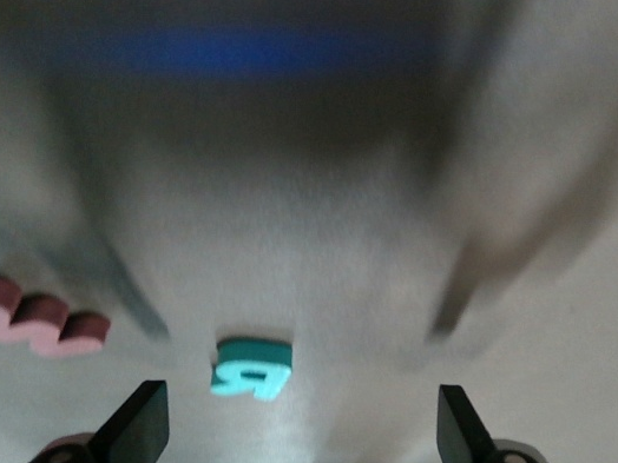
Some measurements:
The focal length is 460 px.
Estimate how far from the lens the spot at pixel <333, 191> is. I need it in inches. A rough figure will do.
4
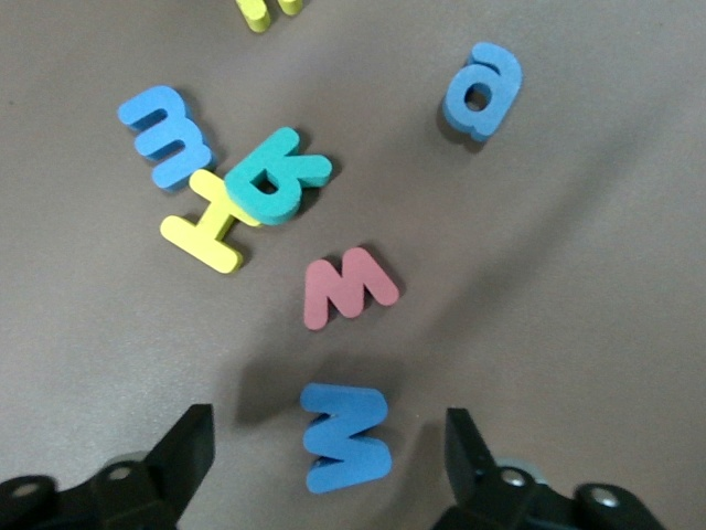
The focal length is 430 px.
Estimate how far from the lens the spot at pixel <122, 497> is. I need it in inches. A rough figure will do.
4
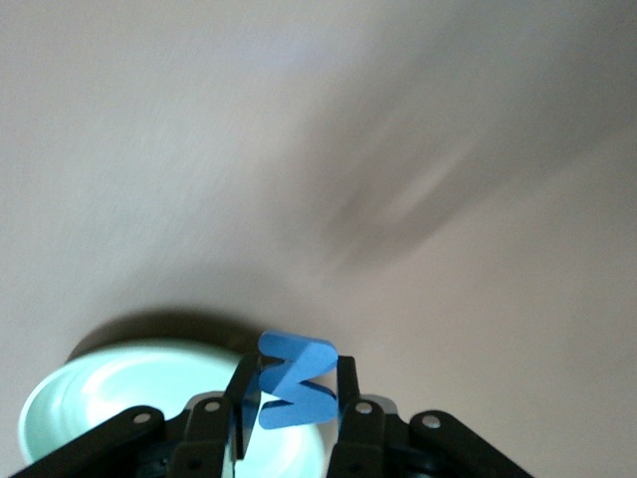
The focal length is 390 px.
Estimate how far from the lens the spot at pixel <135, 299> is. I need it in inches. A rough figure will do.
9
